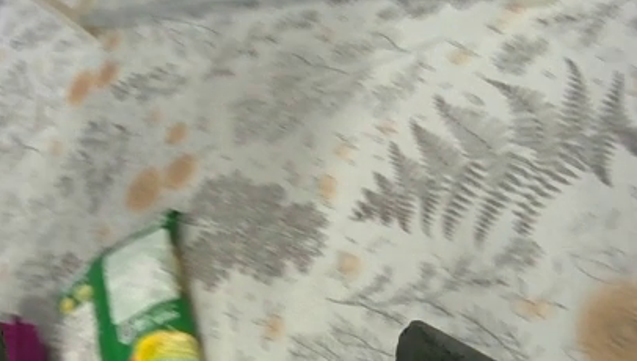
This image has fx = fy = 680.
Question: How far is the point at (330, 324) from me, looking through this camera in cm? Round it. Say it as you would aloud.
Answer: Forty centimetres

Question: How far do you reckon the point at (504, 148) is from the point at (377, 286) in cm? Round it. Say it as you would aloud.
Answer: Ten centimetres

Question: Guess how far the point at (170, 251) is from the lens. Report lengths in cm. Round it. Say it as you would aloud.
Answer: Forty-seven centimetres

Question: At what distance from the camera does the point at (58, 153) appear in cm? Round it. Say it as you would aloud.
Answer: Sixty-four centimetres

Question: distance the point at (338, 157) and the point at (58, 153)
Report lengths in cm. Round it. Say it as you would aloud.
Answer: Thirty-three centimetres

